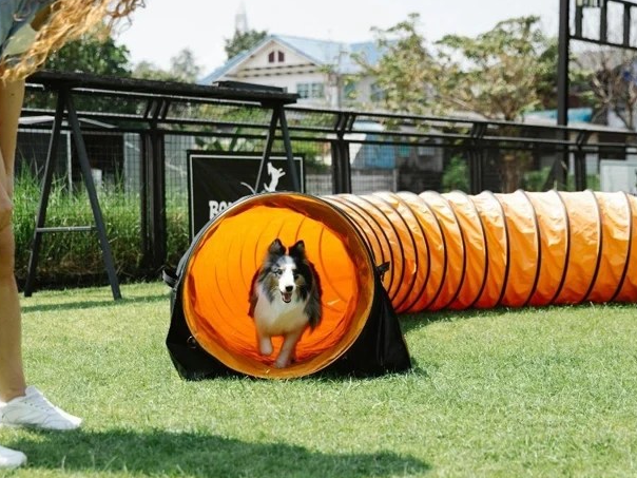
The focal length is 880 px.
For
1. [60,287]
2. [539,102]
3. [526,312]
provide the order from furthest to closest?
1. [539,102]
2. [60,287]
3. [526,312]

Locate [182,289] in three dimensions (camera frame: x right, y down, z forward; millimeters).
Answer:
(-643, 240, 4164)

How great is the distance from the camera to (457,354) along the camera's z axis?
187 inches

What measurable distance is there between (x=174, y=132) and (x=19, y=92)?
608cm

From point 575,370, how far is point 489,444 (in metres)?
1.43

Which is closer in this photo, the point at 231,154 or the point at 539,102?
the point at 231,154

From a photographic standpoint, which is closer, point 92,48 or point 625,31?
point 625,31

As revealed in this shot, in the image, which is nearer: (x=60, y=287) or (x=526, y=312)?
(x=526, y=312)

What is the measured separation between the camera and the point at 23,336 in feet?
17.2

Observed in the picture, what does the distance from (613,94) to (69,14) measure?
119ft

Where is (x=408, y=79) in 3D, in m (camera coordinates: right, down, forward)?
(3.40, -6.01, 33.65)

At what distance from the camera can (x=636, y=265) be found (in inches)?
268

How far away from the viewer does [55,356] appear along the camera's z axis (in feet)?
15.2

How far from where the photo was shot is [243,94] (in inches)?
284

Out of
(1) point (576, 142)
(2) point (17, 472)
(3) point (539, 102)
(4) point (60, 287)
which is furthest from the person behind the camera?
(3) point (539, 102)

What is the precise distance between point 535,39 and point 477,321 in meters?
29.3

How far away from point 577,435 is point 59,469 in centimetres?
178

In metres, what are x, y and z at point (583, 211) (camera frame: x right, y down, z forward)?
(2.05, -0.21, 6.92)

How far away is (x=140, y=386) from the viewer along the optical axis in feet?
12.9

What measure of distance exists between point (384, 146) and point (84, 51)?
96.2 feet

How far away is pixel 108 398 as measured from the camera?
145 inches

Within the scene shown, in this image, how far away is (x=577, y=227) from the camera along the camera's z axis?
22.5 ft

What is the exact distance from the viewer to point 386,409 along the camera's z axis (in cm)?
351
